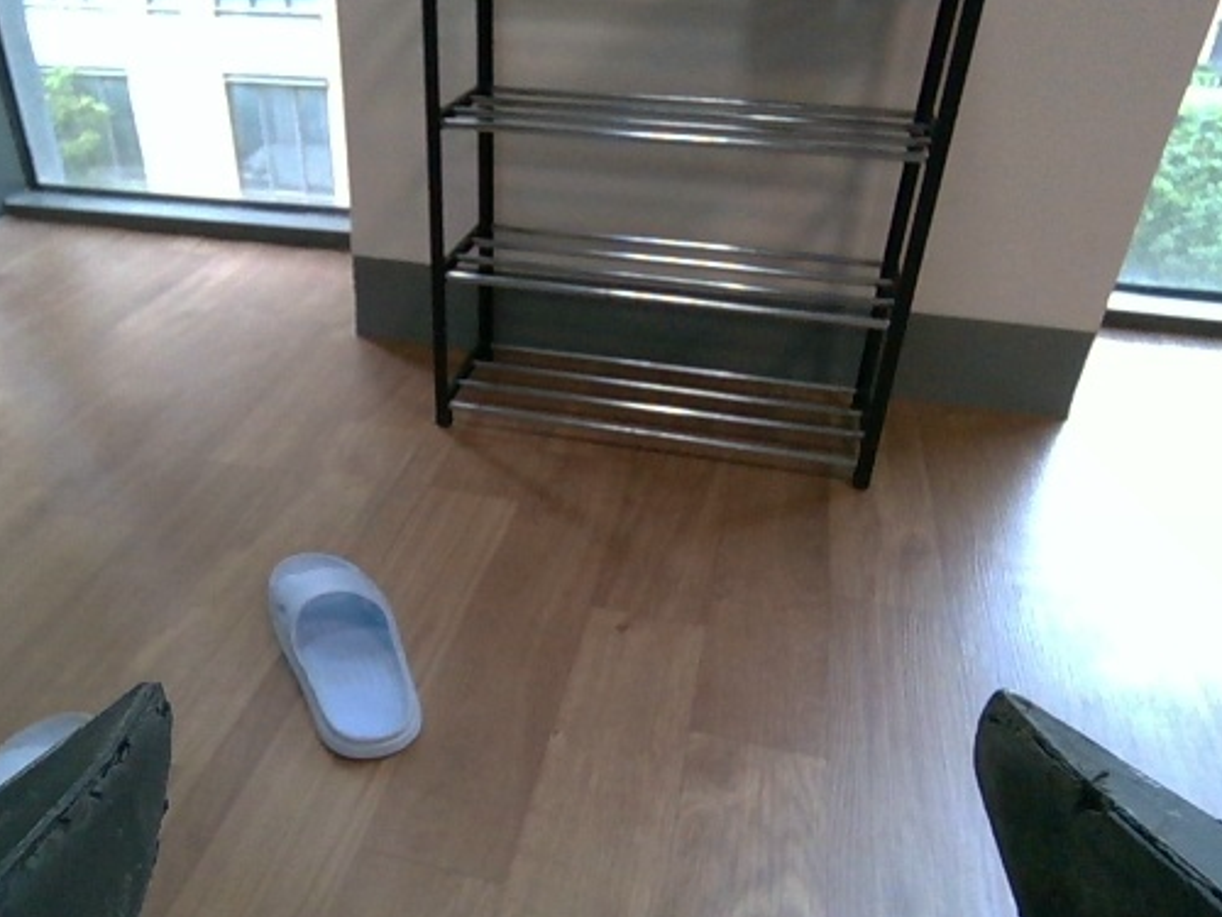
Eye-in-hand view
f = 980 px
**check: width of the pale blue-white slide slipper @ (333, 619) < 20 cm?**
yes

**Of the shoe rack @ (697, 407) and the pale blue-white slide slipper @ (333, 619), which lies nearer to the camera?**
pale blue-white slide slipper

